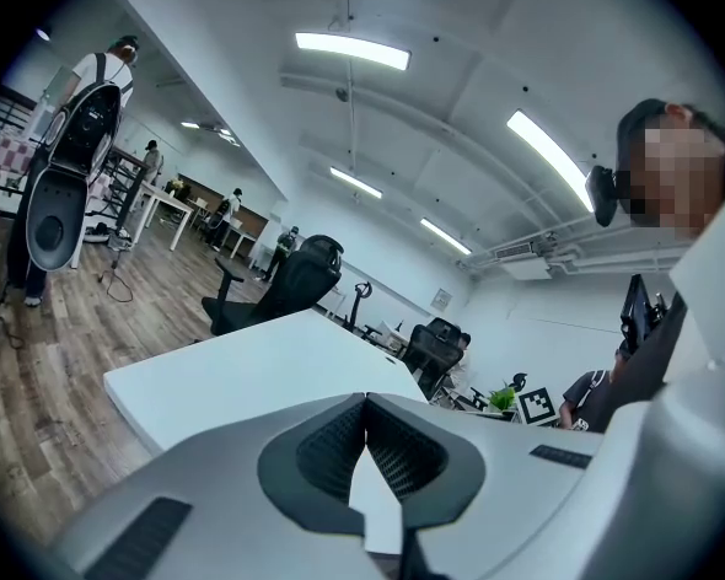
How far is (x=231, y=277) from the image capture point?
84.1 cm

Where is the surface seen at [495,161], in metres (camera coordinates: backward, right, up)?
(-1.896, 1.754, 1.729)

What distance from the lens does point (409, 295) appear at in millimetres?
4725

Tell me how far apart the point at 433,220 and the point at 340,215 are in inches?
93.39

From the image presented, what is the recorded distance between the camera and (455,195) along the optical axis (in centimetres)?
315.0

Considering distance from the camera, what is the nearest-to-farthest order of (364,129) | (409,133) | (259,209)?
(409,133) < (364,129) < (259,209)

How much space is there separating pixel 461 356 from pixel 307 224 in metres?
4.708

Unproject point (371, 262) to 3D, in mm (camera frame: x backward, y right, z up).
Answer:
(-4773, 238, 716)

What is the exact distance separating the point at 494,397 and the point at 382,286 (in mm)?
4111

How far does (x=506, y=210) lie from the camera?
2.612 meters

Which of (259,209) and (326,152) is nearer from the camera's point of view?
(326,152)

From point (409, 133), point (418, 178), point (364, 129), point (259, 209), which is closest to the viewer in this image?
point (409, 133)

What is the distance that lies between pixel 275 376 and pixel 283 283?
0.599 meters

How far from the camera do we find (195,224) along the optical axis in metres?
4.187

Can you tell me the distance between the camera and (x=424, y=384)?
1.610 metres

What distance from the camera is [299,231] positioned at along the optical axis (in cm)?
479.4

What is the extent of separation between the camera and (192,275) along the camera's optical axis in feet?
6.626

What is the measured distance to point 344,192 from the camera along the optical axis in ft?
15.873

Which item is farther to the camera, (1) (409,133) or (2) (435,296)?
(2) (435,296)

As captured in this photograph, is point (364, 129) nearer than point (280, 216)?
Yes

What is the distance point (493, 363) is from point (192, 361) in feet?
12.573

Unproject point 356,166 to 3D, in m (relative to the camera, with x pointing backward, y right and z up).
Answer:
(-3.696, -0.120, 2.717)

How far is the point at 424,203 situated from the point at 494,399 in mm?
3861
